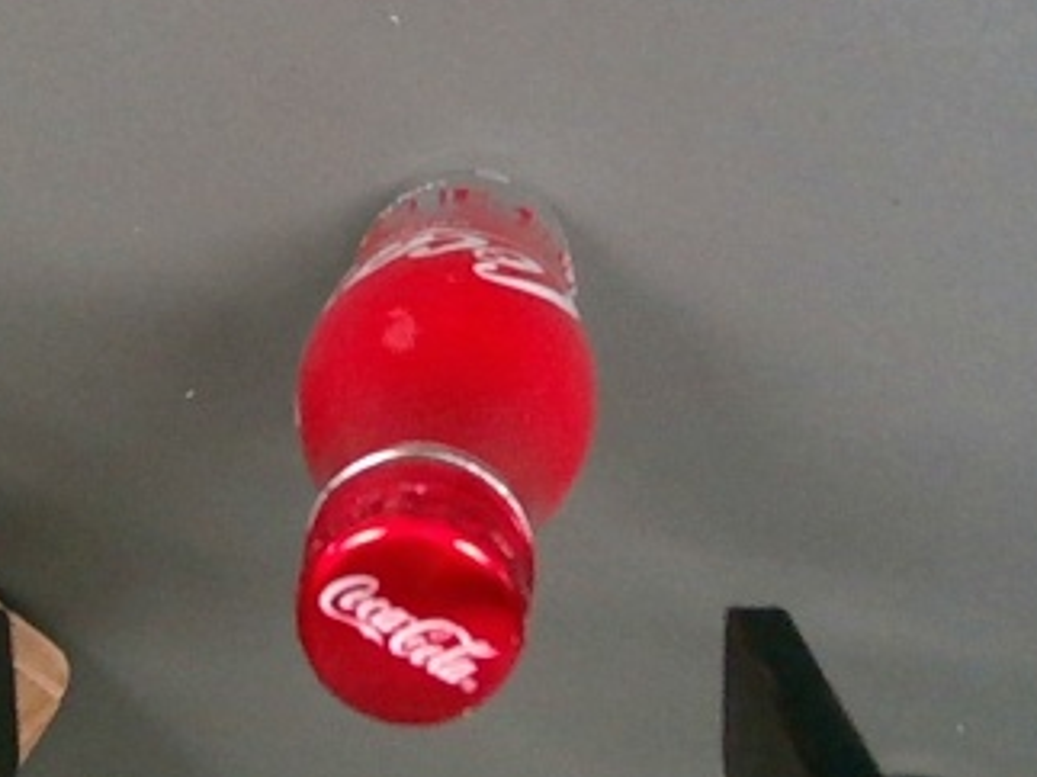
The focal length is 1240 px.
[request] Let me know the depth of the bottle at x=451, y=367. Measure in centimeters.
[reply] From the viewpoint of this photo, the bottle at x=451, y=367 is 19 cm away.
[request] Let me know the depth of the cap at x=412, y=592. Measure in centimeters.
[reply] From the viewpoint of this photo, the cap at x=412, y=592 is 14 cm away.
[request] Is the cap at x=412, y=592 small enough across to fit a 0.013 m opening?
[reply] no
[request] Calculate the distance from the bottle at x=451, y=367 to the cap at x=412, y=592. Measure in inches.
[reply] The 3D distance between the bottle at x=451, y=367 and the cap at x=412, y=592 comes to 2 in.
